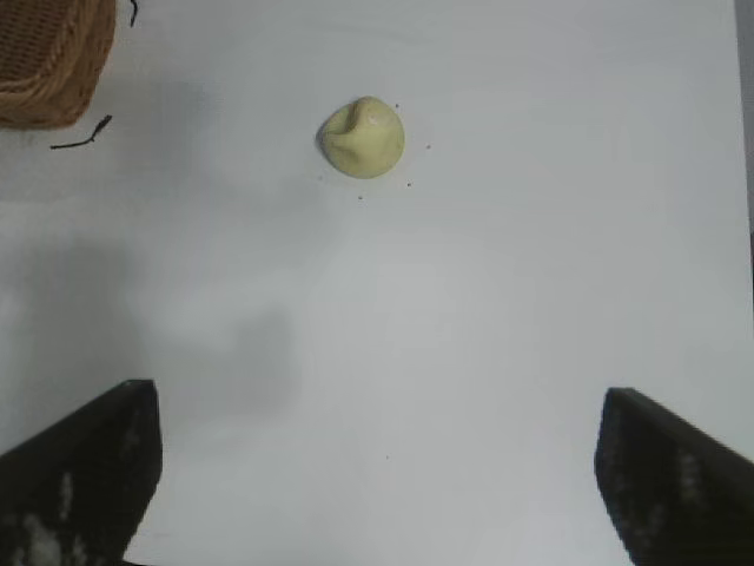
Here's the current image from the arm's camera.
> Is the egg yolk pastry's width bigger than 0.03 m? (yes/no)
Yes.
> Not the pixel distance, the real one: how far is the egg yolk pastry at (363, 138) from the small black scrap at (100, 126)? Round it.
0.20 m.
